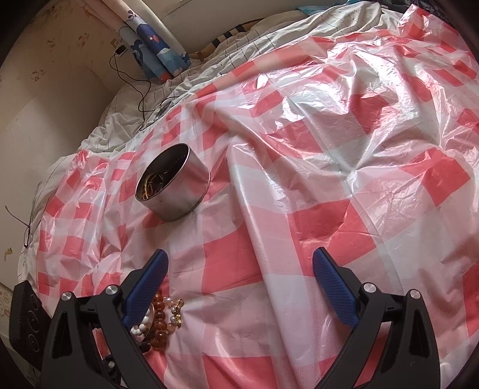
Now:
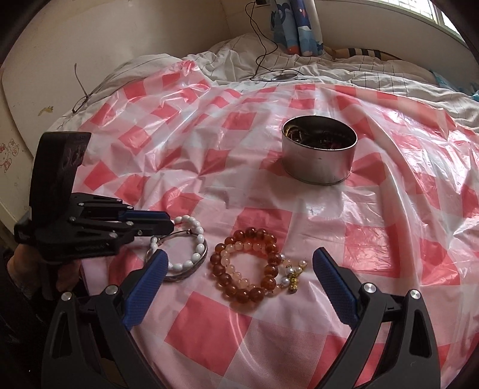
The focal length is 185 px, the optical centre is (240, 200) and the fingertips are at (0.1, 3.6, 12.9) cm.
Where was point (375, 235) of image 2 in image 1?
[231, 242]
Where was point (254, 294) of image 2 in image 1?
[159, 336]
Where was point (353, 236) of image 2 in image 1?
[212, 254]
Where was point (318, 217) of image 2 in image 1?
[180, 253]
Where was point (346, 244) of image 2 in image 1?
[206, 266]
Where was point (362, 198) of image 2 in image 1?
[216, 208]
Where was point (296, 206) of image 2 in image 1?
[167, 250]
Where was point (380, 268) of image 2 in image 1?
[237, 278]
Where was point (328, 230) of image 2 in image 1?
[191, 260]
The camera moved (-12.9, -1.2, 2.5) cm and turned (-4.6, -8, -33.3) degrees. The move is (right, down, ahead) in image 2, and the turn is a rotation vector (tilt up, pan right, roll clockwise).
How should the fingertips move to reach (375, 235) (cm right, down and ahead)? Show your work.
In image 1: (231, 242)
Lens distortion: too large to triangulate
Depth by eye ≈ 13.6 cm
Right of the camera ≈ 12.6 cm
Down from the camera ≈ 3.2 cm
From the fingertips = (right, down, depth) - fingertips = (12.6, 3.2, 13.6) - (0.1, 3.6, 12.9) = (12.5, -0.4, 0.7) cm
Between the fingers? no
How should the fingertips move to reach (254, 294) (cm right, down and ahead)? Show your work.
In image 1: (159, 336)
Lens distortion: too large to triangulate
Depth by eye ≈ 12.5 cm
Right of the camera ≈ 1.1 cm
Down from the camera ≈ 7.0 cm
From the fingertips = (right, down, depth) - fingertips = (1.1, 7.0, 12.5) - (0.1, 3.6, 12.9) = (1.0, 3.4, -0.4) cm
Between the fingers? no
